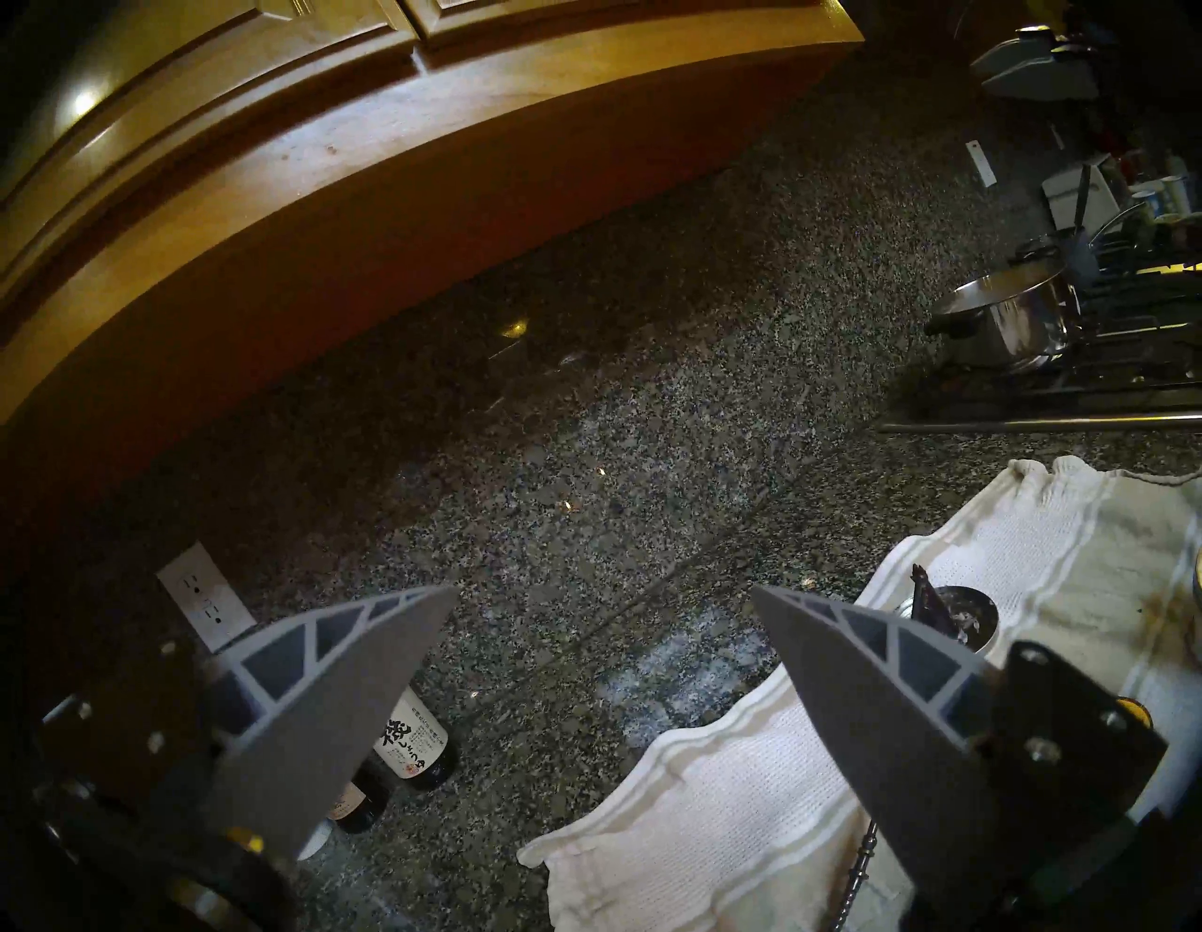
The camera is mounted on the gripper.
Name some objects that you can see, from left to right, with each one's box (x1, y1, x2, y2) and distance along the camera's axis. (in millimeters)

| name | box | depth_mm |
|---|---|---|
| white electrical outlet | [157, 542, 255, 652] | 435 |
| dark bottle white label | [374, 688, 448, 779] | 433 |
| twisted metal utensil handle | [829, 820, 878, 932] | 185 |
| stainless steel pot | [925, 261, 1080, 371] | 465 |

